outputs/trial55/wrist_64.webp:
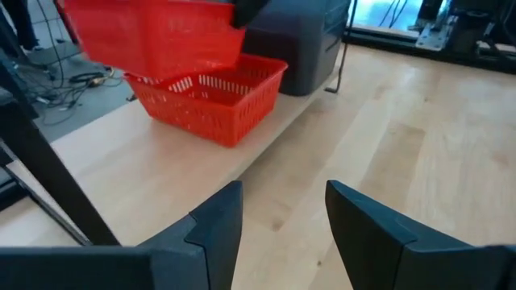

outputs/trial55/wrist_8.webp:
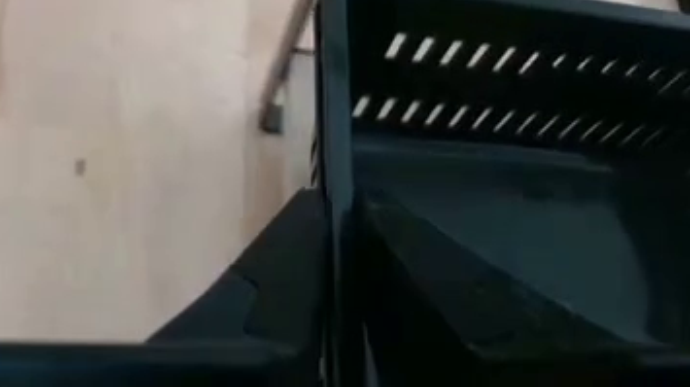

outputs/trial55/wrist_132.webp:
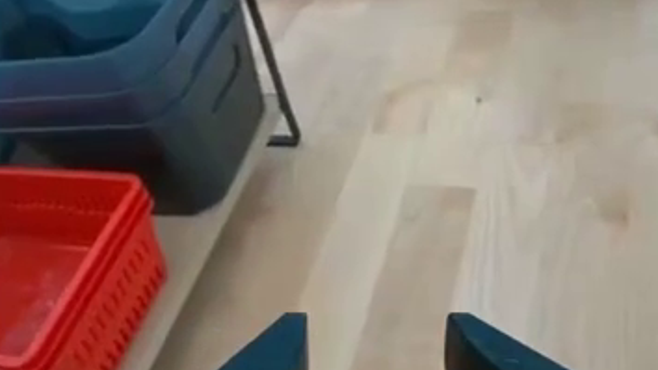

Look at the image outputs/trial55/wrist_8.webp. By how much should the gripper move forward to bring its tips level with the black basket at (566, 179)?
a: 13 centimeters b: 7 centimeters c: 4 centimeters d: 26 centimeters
b
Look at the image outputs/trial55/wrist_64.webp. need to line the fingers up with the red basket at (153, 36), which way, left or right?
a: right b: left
b
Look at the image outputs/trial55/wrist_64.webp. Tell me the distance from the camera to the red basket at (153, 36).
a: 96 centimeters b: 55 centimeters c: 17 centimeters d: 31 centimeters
c
